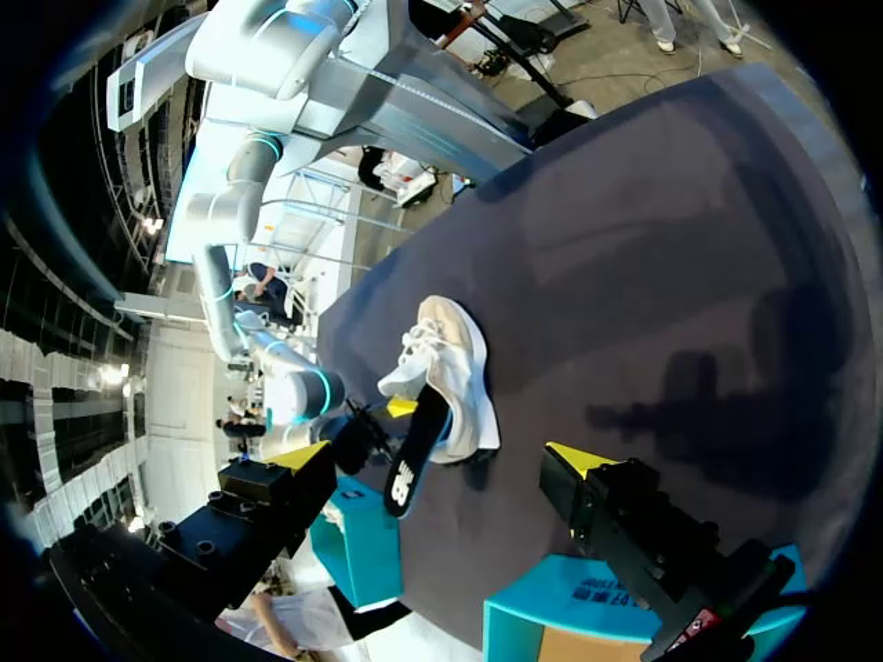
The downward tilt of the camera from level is 39°.
